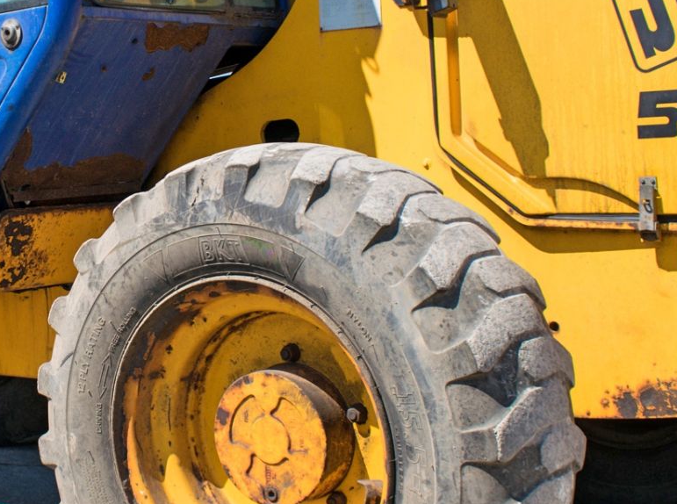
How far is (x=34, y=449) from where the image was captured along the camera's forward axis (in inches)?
253

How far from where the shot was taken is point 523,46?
383 cm

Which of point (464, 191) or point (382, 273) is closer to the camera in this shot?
point (382, 273)

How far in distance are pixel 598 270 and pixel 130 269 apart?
1290 millimetres

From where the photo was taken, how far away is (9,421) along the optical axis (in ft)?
21.1

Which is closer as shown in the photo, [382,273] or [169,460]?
[382,273]

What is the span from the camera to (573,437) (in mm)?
3151

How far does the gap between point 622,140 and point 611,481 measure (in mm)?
1907

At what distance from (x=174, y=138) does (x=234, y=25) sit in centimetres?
47

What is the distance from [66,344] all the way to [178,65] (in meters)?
1.05

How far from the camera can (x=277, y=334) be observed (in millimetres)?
3665

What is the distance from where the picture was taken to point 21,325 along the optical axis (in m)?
4.64

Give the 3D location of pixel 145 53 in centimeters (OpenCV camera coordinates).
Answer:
(-60, -62, 407)

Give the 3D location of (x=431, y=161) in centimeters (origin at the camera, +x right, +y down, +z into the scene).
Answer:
(27, -27, 395)

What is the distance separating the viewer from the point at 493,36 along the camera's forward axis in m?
3.87

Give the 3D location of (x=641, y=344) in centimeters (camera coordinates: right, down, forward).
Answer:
(81, 24, 370)

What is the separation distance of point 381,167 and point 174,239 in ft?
1.93

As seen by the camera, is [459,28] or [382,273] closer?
[382,273]

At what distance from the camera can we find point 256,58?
431 centimetres

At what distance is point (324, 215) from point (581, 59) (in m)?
0.99

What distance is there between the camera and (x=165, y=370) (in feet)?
12.1
